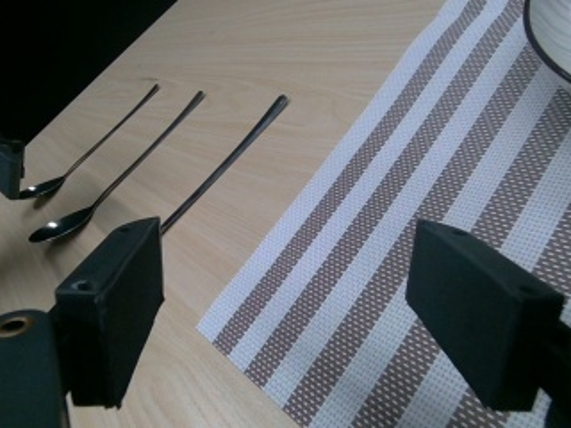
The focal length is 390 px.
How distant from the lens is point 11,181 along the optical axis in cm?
20.8

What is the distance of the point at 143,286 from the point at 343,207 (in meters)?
0.118

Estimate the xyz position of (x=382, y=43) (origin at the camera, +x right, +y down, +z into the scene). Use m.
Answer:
(0.061, -0.108, 0.253)

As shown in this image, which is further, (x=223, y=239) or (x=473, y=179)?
(x=223, y=239)

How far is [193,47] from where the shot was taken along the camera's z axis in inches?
16.82

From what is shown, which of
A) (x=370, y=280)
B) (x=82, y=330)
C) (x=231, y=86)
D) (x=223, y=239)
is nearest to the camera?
(x=82, y=330)

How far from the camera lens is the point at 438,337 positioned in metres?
0.090

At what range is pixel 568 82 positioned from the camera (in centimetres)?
13.0

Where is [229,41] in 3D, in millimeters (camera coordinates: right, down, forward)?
(-57, -172, 383)

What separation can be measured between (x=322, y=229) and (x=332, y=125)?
7.3 cm

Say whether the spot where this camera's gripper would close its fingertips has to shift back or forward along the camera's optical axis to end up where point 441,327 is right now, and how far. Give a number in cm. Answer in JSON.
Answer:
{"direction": "back", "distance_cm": 2.4}

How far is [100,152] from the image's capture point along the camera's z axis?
0.367m

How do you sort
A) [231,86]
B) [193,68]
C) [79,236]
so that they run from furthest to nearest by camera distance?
[193,68]
[231,86]
[79,236]

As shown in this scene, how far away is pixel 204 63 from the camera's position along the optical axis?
1.249 feet

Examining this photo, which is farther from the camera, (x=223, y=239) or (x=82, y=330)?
(x=223, y=239)

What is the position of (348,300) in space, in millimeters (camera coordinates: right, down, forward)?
(24, 33, 153)

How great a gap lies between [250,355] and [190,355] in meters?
0.032

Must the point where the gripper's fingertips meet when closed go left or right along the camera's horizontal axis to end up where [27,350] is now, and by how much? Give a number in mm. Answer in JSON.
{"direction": "left", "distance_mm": 35}

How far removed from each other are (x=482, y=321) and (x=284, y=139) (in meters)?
0.179

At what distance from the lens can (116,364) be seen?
0.224 ft

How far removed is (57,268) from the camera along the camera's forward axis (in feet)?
0.879

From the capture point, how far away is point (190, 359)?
16.9cm

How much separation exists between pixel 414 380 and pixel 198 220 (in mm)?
145

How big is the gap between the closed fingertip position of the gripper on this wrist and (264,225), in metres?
0.088

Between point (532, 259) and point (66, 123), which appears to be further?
point (66, 123)

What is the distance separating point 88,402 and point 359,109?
19.7 centimetres

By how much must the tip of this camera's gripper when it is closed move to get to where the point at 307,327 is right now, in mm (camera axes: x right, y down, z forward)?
(11, 38, 41)
